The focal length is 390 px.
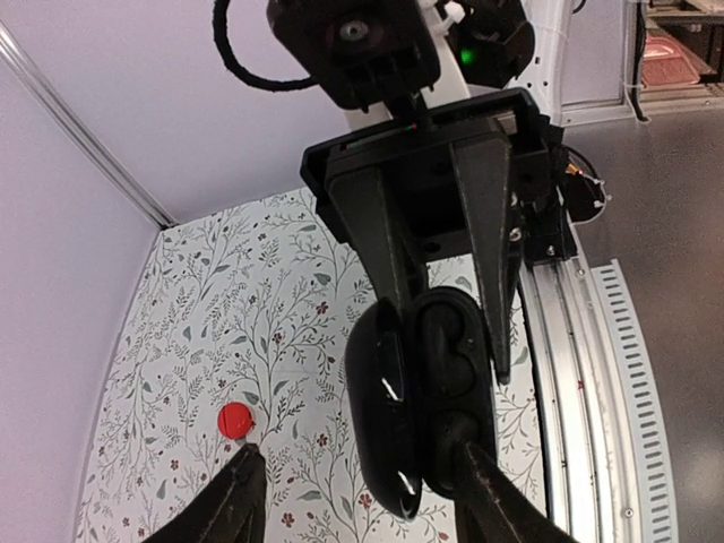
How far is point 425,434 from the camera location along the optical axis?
9.9 centimetres

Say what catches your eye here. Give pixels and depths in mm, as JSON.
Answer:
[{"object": "charging case", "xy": [373, 430], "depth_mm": 93}]

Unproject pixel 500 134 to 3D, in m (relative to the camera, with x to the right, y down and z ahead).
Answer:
(0.049, -0.045, 0.122)

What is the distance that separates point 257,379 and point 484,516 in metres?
0.464

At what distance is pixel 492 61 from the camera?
207 mm

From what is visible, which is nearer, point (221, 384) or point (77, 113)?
point (221, 384)

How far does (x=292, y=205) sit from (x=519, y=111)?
1.867 feet

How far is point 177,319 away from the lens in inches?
24.26

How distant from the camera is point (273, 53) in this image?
1.752ft

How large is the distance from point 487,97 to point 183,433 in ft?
1.801

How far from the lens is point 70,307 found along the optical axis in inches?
22.86

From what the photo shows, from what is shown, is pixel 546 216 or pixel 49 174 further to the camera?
pixel 49 174

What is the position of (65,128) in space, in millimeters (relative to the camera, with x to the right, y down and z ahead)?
(-600, -282, 597)

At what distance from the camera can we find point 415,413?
100 mm

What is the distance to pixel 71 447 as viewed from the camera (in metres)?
0.506

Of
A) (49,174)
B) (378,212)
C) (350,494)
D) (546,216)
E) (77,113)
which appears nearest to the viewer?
(378,212)

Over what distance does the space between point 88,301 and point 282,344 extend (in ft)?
1.436

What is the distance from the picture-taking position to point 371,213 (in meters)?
0.131
